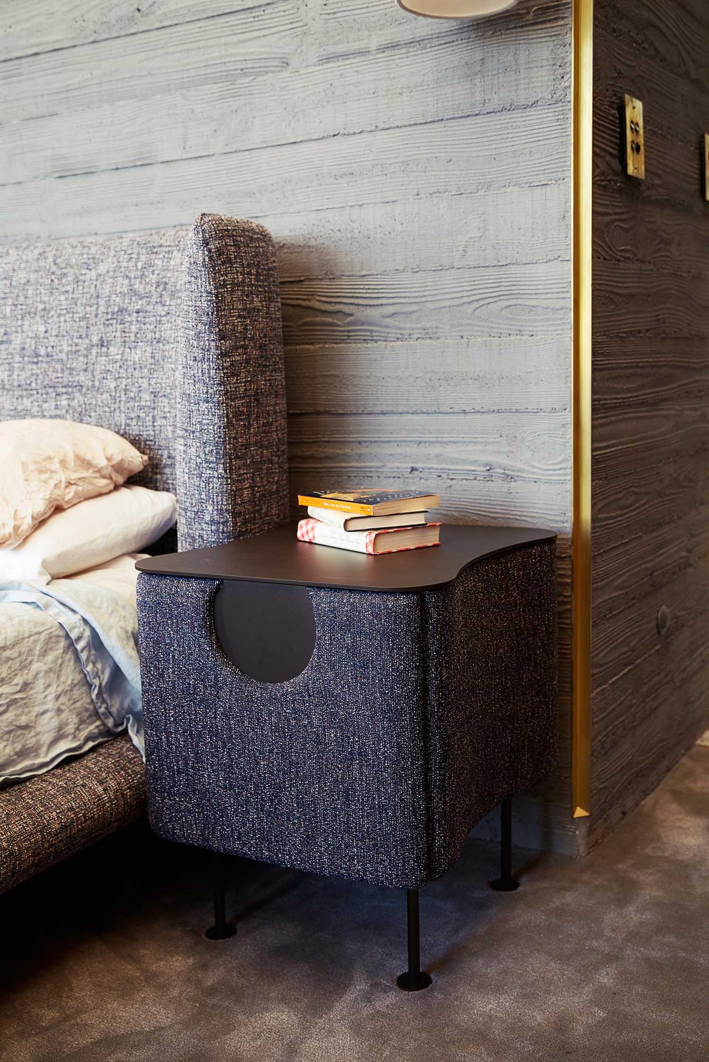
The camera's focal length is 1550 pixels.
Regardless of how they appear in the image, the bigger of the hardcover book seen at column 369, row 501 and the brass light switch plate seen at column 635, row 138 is the hardcover book.
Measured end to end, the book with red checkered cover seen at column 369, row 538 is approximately 0.18 m.
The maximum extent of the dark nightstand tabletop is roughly 0.51 m.
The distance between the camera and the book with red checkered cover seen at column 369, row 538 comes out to 1.94 m.
